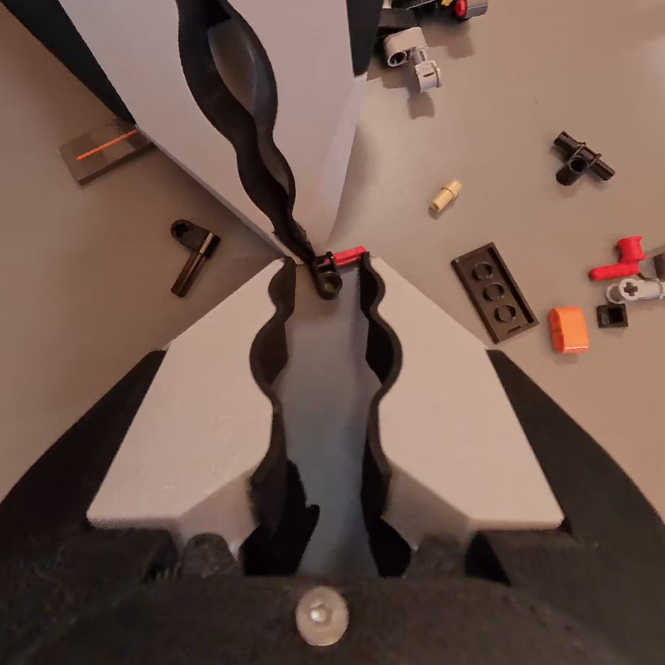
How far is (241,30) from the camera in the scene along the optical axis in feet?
0.551

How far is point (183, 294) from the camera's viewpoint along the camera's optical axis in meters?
0.150

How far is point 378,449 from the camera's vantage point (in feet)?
0.245

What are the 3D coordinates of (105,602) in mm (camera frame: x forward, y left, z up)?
(52, 25, -30)

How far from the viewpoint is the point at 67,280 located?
0.152m

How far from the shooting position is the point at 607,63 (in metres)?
0.171

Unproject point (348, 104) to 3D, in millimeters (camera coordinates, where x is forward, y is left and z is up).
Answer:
(103, -4, 55)

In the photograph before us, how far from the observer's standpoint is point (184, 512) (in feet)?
0.213

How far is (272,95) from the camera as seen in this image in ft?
0.343

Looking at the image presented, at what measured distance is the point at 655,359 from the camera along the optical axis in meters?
0.154

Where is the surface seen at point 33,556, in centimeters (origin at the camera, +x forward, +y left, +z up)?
(6.0, 3.9, -2.9)

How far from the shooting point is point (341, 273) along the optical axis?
0.156 m
